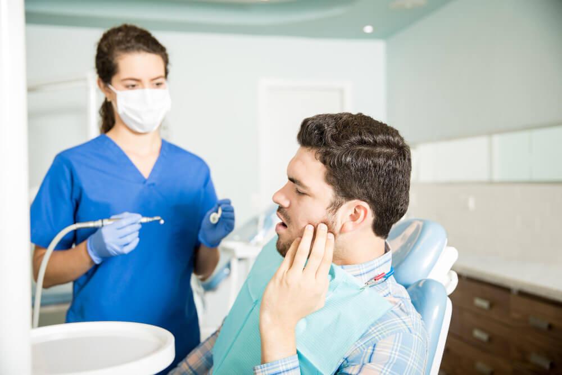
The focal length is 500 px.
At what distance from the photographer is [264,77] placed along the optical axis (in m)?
4.43

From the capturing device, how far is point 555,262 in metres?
2.65

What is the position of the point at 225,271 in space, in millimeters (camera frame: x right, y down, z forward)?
(-305, 457, 2736)

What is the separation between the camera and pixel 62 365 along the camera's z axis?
0.74 m

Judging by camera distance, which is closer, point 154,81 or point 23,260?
point 23,260

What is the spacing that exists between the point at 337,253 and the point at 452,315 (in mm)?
1939

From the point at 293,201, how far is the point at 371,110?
12.4 ft

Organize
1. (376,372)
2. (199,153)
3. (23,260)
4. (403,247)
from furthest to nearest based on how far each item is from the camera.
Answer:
(199,153)
(403,247)
(376,372)
(23,260)

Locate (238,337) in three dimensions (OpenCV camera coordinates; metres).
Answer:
(-0.09, 0.31, 1.04)

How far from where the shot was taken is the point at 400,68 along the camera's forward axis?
4.37m

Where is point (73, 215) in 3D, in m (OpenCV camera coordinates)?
(-0.55, 0.08, 1.34)

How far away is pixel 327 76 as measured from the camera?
15.1 ft

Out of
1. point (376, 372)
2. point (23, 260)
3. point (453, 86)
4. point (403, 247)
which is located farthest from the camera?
point (453, 86)

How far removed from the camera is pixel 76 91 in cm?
407

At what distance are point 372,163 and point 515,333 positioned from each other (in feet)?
5.46

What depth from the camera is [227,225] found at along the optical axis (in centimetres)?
133

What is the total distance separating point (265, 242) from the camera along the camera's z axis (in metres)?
2.49

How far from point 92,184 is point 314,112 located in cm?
349

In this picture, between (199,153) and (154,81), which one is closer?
(154,81)

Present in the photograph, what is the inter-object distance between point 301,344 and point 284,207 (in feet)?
0.93

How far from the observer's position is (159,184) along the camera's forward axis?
140 centimetres

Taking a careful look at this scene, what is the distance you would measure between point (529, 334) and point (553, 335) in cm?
14

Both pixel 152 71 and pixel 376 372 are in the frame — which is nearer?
pixel 376 372
